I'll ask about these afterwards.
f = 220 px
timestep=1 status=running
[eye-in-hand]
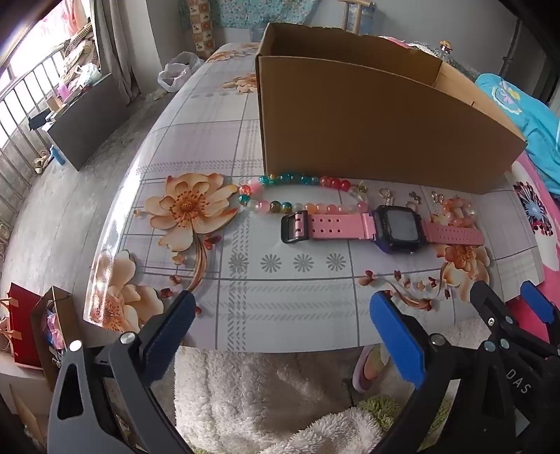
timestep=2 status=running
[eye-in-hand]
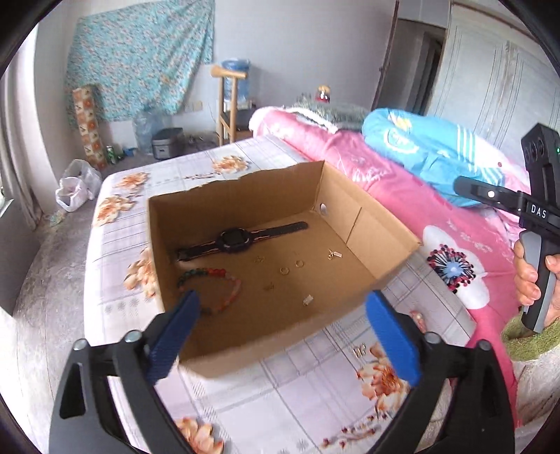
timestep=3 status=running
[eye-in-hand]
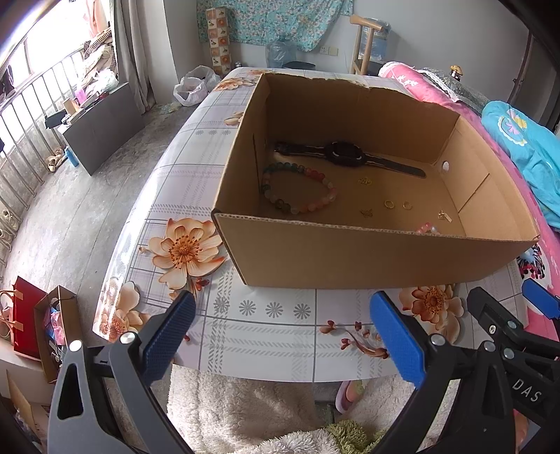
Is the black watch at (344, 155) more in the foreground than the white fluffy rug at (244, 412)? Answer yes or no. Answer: no
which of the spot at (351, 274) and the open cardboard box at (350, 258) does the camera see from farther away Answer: the spot at (351, 274)
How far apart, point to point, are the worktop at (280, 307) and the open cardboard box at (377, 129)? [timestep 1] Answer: 15.0 cm
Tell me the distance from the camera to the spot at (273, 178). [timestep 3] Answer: 25.9 cm
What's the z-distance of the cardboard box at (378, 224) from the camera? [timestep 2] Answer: 29.5 cm
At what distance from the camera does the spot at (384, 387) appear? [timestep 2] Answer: 20.8 cm
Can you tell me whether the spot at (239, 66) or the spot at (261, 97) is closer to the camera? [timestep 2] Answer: the spot at (239, 66)
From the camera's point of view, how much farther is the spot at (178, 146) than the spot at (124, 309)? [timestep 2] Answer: 119.2 cm
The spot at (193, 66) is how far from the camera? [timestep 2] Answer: 129.2 cm
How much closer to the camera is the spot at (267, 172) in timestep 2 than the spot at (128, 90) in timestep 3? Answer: 60.1 cm
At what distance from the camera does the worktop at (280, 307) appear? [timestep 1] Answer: 14.4 cm
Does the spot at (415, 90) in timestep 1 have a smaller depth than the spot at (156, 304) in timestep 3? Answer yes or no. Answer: yes
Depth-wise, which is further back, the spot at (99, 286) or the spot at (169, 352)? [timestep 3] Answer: the spot at (99, 286)
